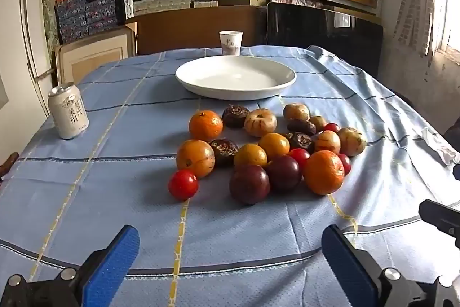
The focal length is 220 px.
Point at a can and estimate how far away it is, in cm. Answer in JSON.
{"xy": [65, 101], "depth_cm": 28.0}
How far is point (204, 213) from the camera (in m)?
0.212
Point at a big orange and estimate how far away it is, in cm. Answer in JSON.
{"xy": [323, 172], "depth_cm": 21.1}
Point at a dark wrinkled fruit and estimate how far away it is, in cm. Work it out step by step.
Pixel: (235, 114)
Edge pixels: (229, 127), (239, 105)
Size in the image = sqrt((239 - 229)^2 + (127 - 105)^2) = 24 px
Physical size: about 3.8 cm
Distance = focal length * physical size / size in the image = 220 * 3.8 / 24 = 34.8 cm
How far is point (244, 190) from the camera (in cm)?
20.7
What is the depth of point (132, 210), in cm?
21.4
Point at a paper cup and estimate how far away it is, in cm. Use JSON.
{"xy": [229, 37], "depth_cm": 58.7}
